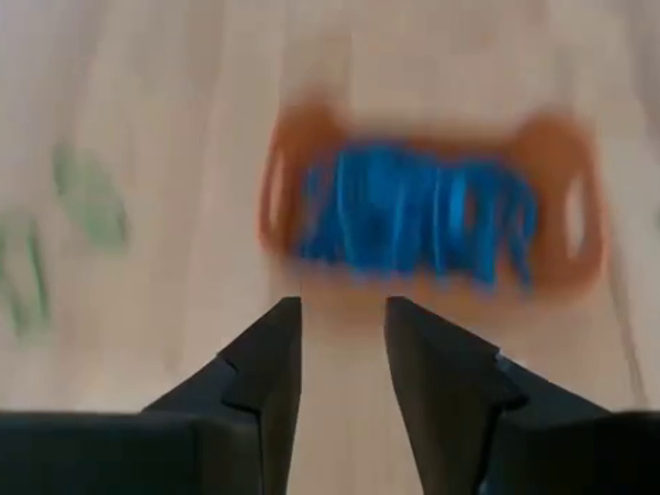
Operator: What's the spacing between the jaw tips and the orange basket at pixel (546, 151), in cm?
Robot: 18.6 centimetres.
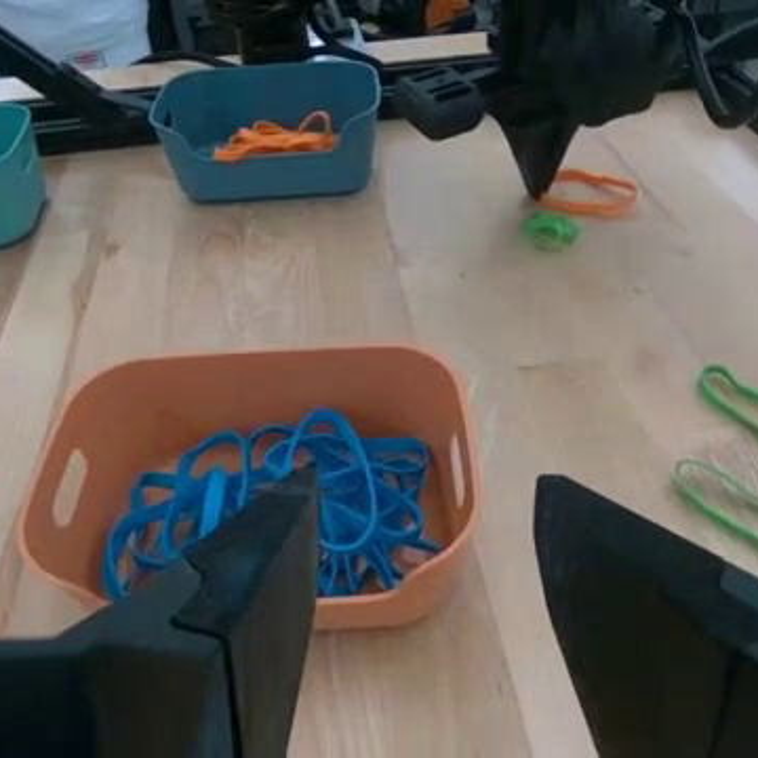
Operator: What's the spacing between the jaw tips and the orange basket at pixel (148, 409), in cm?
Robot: 21.0 centimetres.
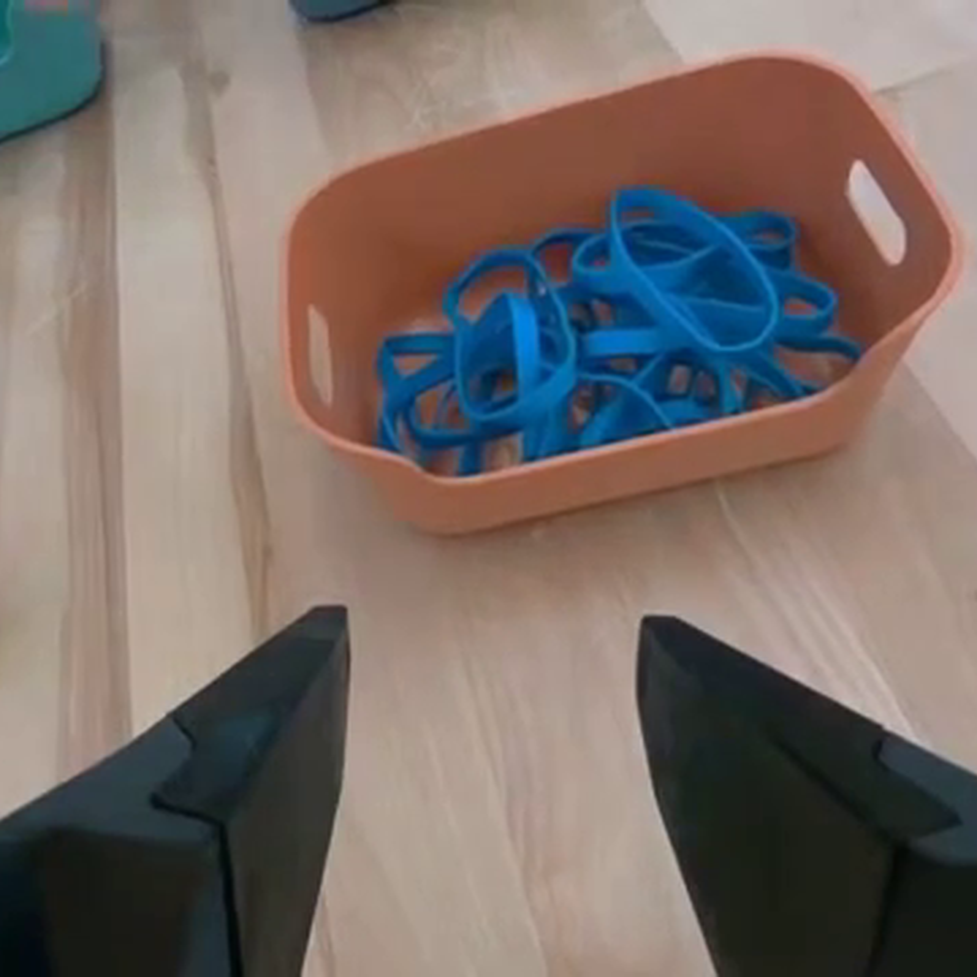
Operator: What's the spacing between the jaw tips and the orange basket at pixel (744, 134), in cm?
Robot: 20.0 centimetres.
